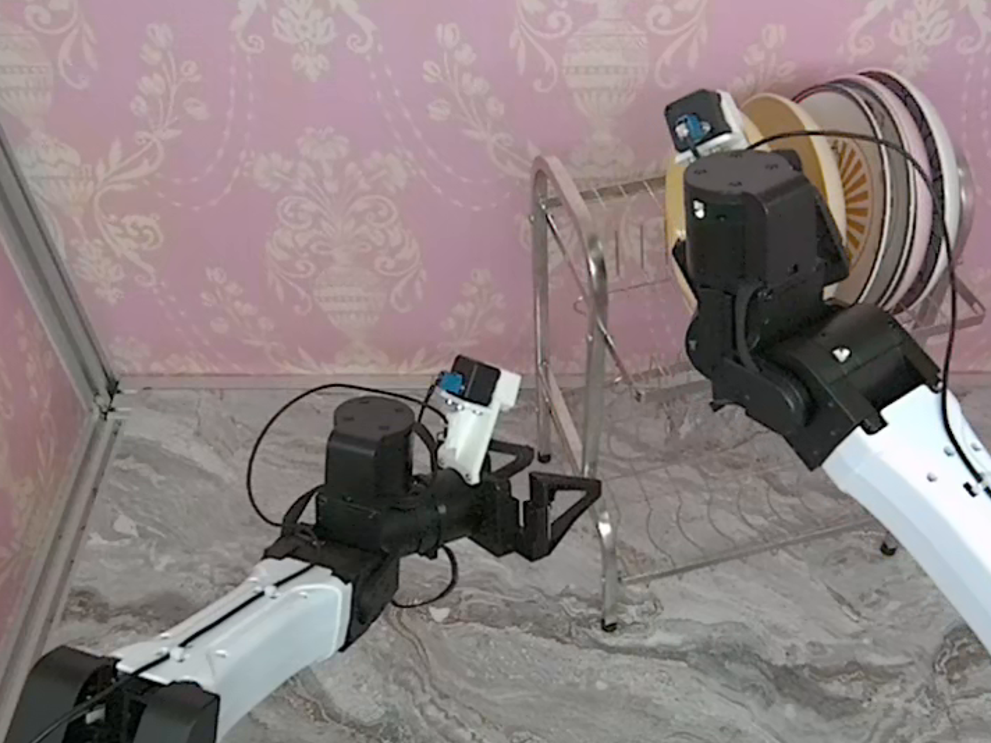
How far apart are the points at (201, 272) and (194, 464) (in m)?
0.215
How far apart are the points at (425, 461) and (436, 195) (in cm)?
29.1
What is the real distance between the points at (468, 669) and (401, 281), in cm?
44.9
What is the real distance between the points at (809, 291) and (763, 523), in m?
0.561
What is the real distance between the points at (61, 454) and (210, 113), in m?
0.459
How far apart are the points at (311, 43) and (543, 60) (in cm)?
21.4
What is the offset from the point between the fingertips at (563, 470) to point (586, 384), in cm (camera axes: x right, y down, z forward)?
1.9, -7.2, -1.9
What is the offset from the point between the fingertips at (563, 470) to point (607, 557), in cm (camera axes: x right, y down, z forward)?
4.2, 7.8, 6.5
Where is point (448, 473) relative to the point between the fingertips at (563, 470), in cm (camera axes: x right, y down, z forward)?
-9.1, 0.3, -7.3
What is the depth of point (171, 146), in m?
1.032
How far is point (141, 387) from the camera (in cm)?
126.6
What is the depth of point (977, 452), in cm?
53.1
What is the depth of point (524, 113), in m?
1.001
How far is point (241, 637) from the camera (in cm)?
57.6
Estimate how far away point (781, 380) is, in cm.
54.4
